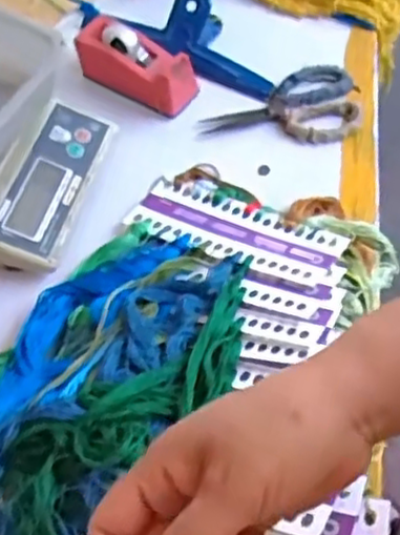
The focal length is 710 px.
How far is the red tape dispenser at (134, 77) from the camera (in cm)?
89.6
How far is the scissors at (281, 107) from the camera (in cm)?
89.2
